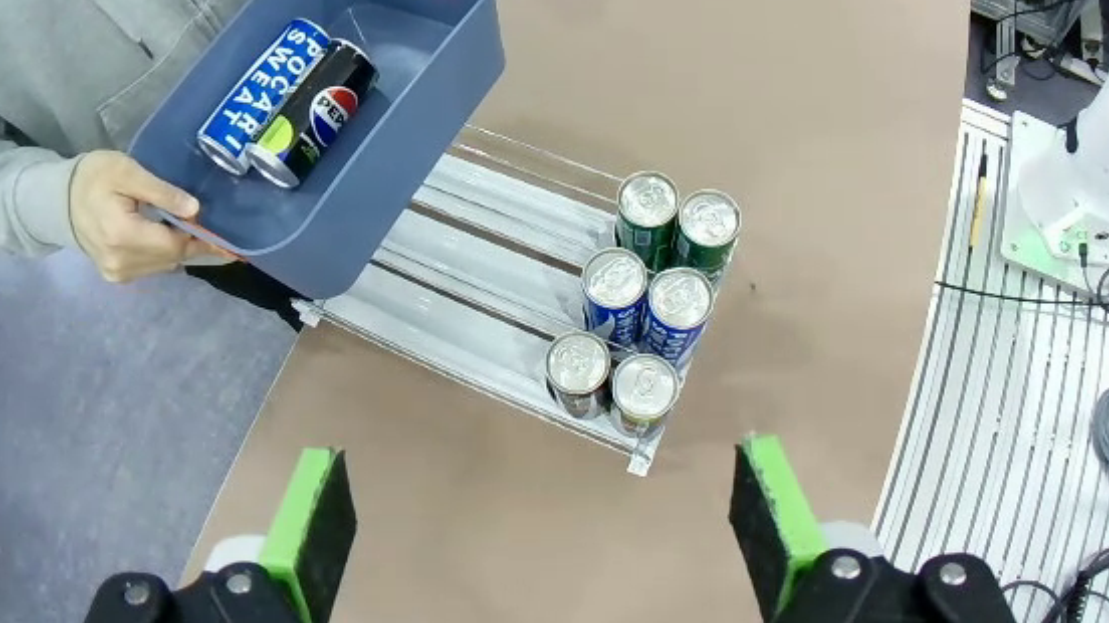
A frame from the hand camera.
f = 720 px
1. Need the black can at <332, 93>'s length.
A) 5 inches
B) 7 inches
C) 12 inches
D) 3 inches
A
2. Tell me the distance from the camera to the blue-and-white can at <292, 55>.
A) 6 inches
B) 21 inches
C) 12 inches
B
